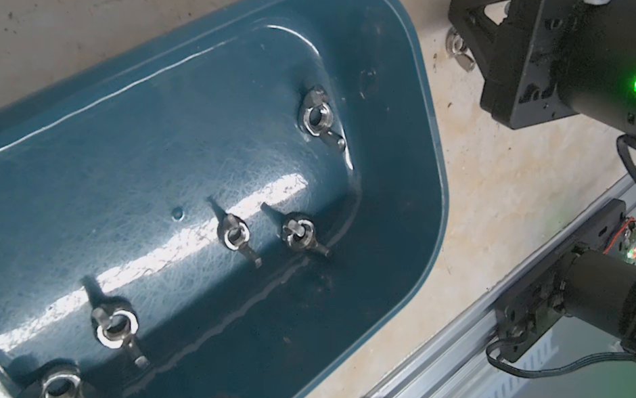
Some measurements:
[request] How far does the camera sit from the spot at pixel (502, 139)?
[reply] I'd estimate 37 cm.
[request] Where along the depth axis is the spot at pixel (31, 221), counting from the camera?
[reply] Maybe 19 cm.
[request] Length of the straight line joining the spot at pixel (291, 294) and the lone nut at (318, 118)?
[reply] Around 10 cm, point to point.
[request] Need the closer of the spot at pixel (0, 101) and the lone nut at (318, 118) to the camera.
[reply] The spot at pixel (0, 101), it seems.
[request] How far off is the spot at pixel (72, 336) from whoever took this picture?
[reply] Depth: 21 cm.
